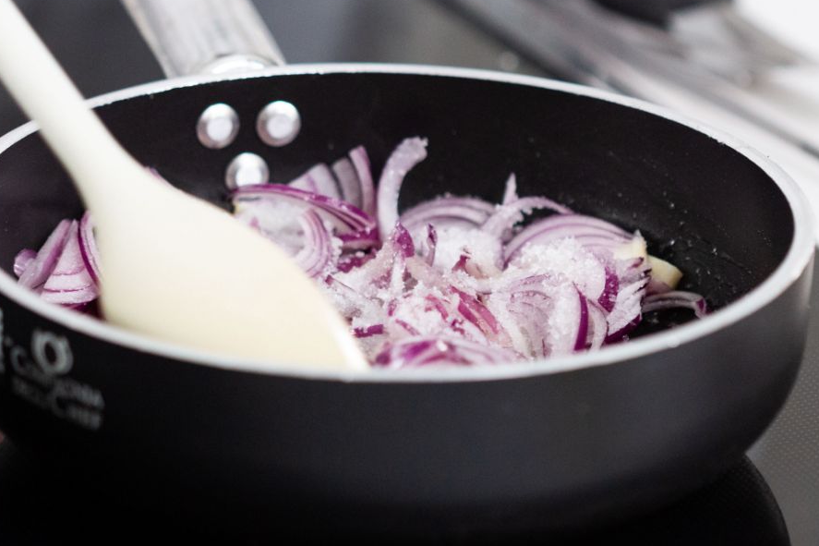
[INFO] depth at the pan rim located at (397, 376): 412mm
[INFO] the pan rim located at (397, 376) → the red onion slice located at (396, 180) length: 155mm
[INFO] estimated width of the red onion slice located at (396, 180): 6mm
